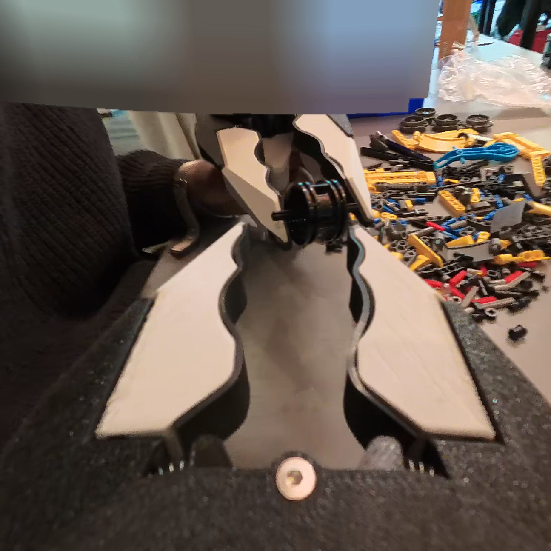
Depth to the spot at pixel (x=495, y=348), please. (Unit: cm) Approx. 8 centimetres.
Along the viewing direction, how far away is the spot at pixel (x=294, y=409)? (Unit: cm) Approx. 20 centimetres.
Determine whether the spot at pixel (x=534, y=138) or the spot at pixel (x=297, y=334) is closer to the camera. The spot at pixel (x=297, y=334).
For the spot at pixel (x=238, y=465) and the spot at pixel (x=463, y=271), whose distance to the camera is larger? The spot at pixel (x=463, y=271).
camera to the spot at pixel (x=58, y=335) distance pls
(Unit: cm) Approx. 23 centimetres.
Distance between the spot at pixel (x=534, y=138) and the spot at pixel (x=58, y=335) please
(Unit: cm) Approx. 54 centimetres.
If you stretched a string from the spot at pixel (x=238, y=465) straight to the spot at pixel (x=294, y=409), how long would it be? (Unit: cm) Approx. 4 centimetres.
